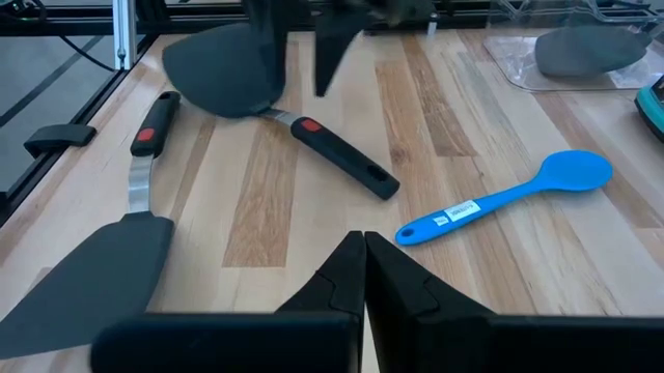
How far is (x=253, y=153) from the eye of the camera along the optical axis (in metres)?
0.32

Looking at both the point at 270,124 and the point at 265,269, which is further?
the point at 270,124

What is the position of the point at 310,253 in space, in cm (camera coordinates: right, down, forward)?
(-1.7, 4.7, 24.7)

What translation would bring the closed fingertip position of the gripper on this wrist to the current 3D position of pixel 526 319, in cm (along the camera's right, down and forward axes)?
(0.9, -0.5, -7.4)

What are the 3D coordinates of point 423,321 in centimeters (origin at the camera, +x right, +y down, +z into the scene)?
(1.5, 2.1, 5.4)

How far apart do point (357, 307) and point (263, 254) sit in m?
0.20

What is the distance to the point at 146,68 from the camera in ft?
1.45

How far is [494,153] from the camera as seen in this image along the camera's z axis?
0.32m

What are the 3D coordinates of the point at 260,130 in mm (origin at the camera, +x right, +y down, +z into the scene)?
(-75, -60, 347)

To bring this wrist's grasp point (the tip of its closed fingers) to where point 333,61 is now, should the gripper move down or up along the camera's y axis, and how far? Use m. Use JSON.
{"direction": "up", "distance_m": 0.125}

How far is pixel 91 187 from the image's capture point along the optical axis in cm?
29.5

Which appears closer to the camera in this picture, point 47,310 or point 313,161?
point 47,310

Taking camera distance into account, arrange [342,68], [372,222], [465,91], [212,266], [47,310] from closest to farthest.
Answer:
[47,310] → [212,266] → [372,222] → [465,91] → [342,68]

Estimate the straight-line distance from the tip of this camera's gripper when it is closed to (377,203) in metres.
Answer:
0.17

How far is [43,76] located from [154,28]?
7.498 feet

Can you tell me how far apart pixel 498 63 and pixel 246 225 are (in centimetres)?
38.0

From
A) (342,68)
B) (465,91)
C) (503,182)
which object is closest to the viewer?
(503,182)

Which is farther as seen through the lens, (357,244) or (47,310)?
(47,310)

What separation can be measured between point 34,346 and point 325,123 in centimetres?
27.6

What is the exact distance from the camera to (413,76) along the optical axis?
0.42 meters

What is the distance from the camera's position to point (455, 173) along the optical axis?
0.30 metres

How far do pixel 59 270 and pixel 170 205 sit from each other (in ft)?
0.28

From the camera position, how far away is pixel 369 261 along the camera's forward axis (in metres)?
0.08

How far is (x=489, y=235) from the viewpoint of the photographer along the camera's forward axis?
0.835 feet

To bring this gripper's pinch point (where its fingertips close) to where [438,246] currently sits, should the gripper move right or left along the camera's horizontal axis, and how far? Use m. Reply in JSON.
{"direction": "right", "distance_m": 0.067}

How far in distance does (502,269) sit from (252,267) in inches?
6.92

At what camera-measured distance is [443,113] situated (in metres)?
0.36
